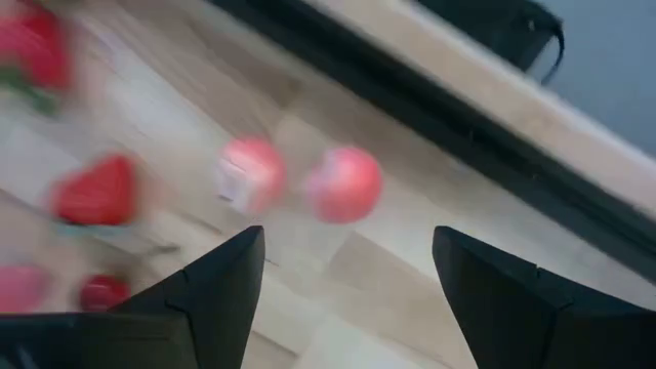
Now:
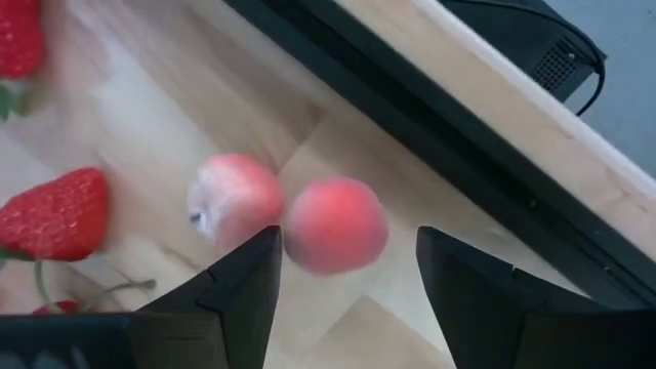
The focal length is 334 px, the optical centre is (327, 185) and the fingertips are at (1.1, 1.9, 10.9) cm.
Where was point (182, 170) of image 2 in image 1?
[192, 149]
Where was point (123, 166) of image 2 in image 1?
[143, 151]
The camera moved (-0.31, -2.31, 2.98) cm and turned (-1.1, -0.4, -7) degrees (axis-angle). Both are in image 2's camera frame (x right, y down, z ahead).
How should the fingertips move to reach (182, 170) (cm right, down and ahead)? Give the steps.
Same point in image 1: (192, 149)
Lens distortion: small
Corrected for the turn = (192, 149) rotated by (1.1, 0.4, 7) degrees = (200, 127)
Shift in y = 127 - 170 = -43 px
Pixels from centre = 127 - 185 = -58 px
Depth = (focal length * move down - pixels from centre * move ahead) / shift = (334 * (-2.31) - (-58) * 2.98) / (-43) = (-771.54 - (-172.84)) / (-43) = -598.7 / (-43) = 13.9 cm
Right of the camera = (x - centre x) * depth / focal length = (182 - 327) * 13.9 / 334 = -6.0 cm
Down from the camera = (y - centre y) * depth / focal length = (170 - 185) * 13.9 / 334 = -0.6 cm
Offset = (right, down, depth) - fingertips = (-6.0, -0.6, 13.9) - (1.1, 1.9, 10.9) = (-7.1, -2.5, 3.0) cm
Is that point where the fingertips would close? no
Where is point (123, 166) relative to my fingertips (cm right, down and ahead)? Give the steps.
Same point in image 1: (143, 151)
Lens distortion: small
Corrected for the turn = (143, 151) rotated by (1.1, 0.4, 7) degrees = (151, 123)
Shift in y = 123 - 166 = -43 px
Pixels from centre = 123 - 185 = -62 px
Depth = (focal length * move down - pixels from centre * move ahead) / shift = (334 * (-2.31) - (-62) * 2.98) / (-43) = (-771.54 - (-184.76)) / (-43) = -586.78 / (-43) = 13.6 cm
Right of the camera = (x - centre x) * depth / focal length = (123 - 327) * 13.6 / 334 = -8.3 cm
Down from the camera = (y - centre y) * depth / focal length = (166 - 185) * 13.6 / 334 = -0.8 cm
Offset = (right, down, depth) - fingertips = (-8.3, -0.8, 13.6) - (1.1, 1.9, 10.9) = (-9.4, -2.7, 2.7) cm
Is that point where the fingertips would close? no
